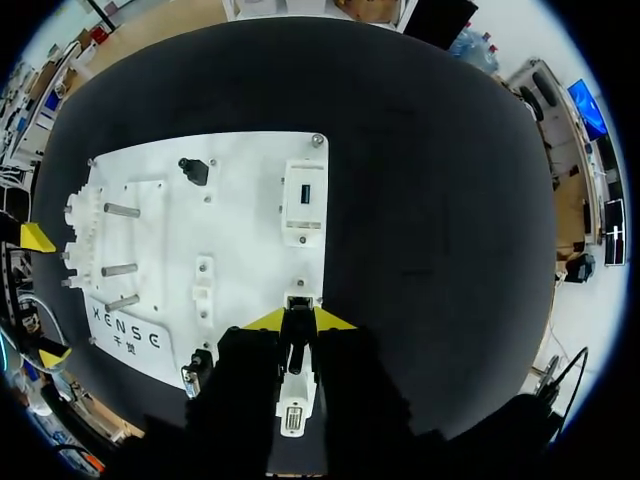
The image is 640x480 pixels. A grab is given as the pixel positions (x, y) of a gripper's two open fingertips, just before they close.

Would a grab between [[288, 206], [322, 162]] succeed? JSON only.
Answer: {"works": false, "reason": "finger_hits_object"}

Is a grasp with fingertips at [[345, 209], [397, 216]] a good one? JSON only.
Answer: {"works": false, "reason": "misses"}

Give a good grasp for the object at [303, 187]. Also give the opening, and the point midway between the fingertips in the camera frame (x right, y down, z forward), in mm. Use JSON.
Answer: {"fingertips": [[269, 198], [339, 202]], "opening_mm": 51, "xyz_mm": [-3, -24, 151]}

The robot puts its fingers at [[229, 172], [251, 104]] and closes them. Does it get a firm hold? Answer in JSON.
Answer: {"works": false, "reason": "misses"}

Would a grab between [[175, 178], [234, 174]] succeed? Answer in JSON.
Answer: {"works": true}

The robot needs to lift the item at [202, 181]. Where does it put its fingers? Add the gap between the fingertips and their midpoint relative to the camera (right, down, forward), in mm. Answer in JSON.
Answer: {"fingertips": [[186, 177], [221, 175]], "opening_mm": 31, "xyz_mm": [-79, -43, 140]}

